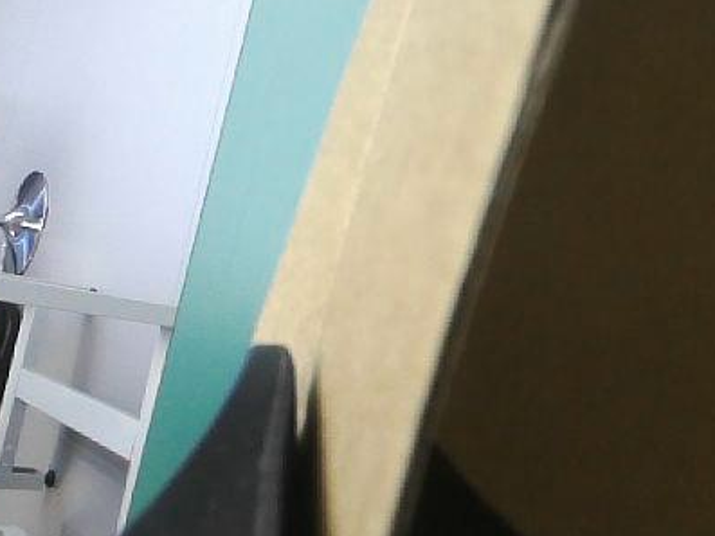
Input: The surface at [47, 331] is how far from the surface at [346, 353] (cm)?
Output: 227.4 cm
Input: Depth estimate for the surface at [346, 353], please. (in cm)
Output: 9.5 cm
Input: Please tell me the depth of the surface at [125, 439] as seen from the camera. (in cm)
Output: 163.5 cm
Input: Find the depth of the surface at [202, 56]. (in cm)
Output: 193.5 cm
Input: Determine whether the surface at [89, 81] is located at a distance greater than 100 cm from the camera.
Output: yes
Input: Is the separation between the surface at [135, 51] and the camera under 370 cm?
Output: yes
